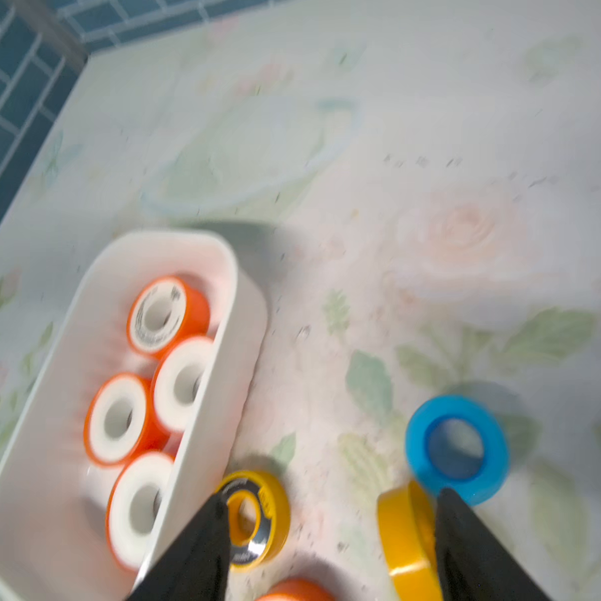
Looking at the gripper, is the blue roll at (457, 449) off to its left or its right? Right!
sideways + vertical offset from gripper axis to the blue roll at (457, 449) You'd move 8.2 centimeters right and 7.8 centimeters down.
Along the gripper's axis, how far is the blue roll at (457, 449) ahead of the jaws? Something like 9.0 centimeters.
